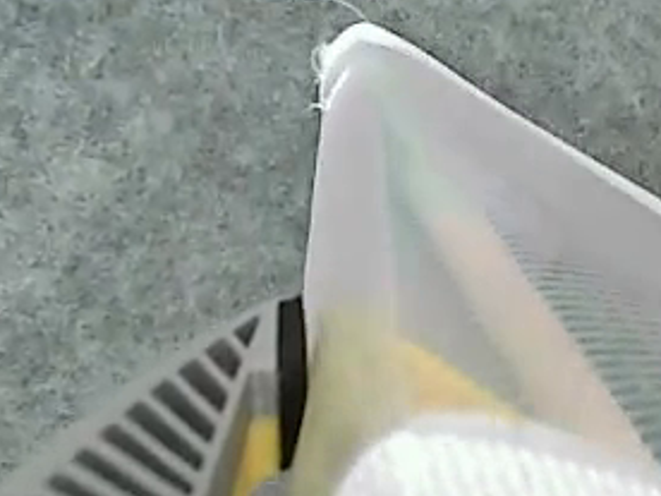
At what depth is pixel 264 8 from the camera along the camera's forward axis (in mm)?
270

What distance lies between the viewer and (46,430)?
272 millimetres

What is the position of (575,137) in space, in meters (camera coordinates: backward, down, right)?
(-0.287, -0.029, 0.065)

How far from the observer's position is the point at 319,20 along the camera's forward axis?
27.2 centimetres

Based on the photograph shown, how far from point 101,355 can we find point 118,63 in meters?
0.072

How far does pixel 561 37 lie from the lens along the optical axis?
11.16 inches

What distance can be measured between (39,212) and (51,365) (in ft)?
0.123

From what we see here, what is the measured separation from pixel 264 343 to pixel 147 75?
0.154 meters

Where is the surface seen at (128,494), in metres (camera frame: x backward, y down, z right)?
(-0.099, 0.022, -0.018)

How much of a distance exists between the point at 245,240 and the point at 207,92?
0.126 feet

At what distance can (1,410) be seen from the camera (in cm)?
27.0

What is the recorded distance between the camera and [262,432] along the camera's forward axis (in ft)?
0.392

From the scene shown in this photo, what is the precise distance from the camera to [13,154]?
0.867ft

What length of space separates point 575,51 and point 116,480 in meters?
0.215

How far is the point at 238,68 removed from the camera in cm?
27.1

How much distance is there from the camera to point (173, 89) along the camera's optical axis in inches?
10.57

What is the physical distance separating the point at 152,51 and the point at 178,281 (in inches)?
2.26

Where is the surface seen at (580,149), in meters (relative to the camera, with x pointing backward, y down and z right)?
(-0.287, -0.026, 0.067)
